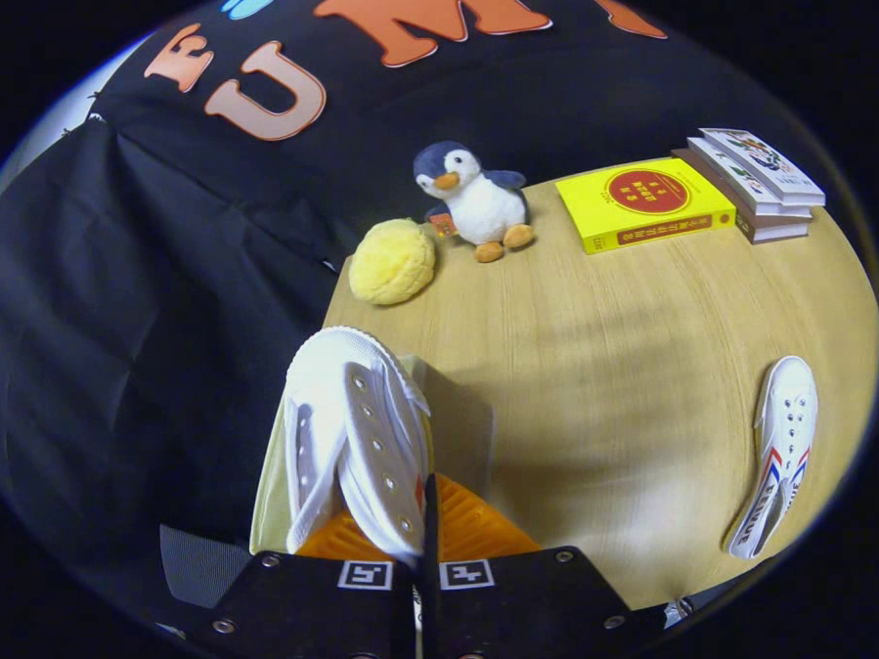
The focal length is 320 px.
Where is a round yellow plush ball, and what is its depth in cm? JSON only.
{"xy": [392, 262], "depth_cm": 49.2}
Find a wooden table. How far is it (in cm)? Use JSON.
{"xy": [609, 372], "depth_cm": 30.8}
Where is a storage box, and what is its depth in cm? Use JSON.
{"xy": [268, 490], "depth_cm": 29.9}
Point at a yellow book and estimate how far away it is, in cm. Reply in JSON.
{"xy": [644, 204], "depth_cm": 32.6}
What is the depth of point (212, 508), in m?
0.708
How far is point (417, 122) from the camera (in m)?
0.508
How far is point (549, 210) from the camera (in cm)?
46.7
